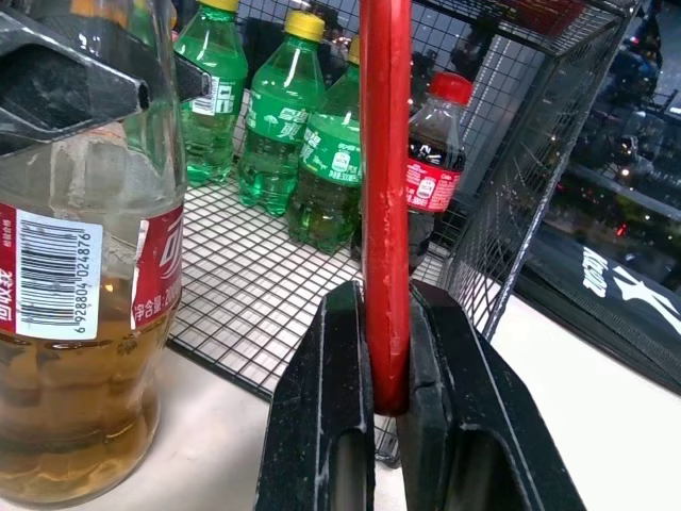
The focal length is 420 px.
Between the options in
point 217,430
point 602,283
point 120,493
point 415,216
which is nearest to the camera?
point 120,493

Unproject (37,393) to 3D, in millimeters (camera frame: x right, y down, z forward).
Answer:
(-85, 40, 119)

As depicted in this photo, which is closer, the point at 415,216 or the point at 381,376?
the point at 381,376

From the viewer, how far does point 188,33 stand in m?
0.32

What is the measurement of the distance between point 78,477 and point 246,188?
0.856 feet

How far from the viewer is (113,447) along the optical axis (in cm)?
14.4

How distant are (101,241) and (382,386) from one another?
0.264 ft

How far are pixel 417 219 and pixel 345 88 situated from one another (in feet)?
0.35

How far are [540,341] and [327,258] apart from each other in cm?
19.4

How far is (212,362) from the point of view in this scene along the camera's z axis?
21.0 centimetres

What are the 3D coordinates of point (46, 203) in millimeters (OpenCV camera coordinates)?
(-67, -12, 97)

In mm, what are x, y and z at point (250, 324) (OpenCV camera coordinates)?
(-49, 40, 244)

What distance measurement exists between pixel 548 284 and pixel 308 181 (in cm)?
24.7

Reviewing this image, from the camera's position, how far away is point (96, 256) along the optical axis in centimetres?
10.7

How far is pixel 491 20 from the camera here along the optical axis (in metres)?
0.33

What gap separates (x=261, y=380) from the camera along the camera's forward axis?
21.1 cm

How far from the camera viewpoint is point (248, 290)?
0.893ft

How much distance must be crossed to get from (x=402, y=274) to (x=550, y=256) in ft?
1.37

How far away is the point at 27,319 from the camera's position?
0.11 metres

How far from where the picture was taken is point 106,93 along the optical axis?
80 mm

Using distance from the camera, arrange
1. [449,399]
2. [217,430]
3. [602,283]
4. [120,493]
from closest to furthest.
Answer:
[449,399] < [120,493] < [217,430] < [602,283]

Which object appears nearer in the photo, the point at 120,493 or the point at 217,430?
the point at 120,493
